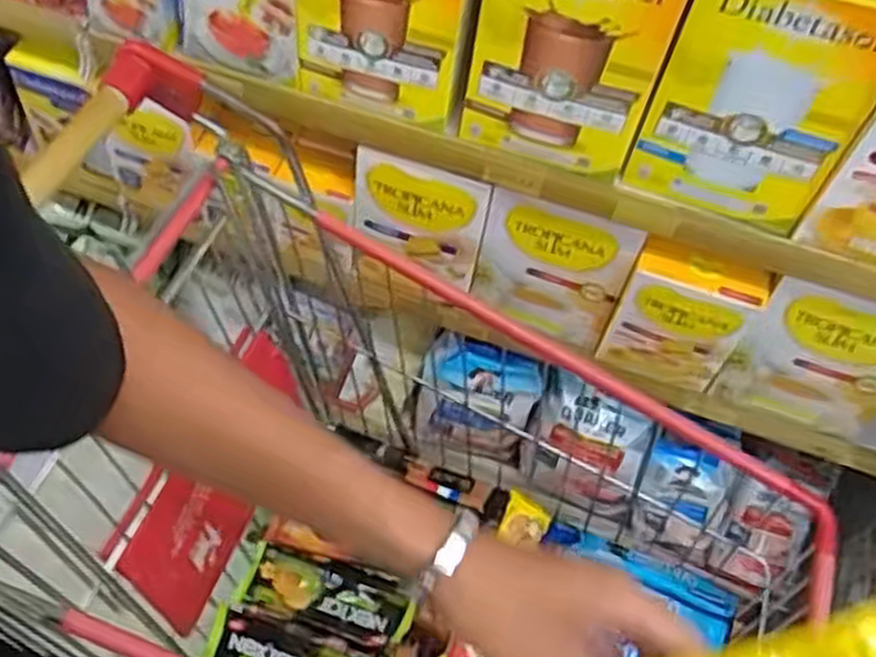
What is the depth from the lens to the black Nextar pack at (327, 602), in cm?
87.2
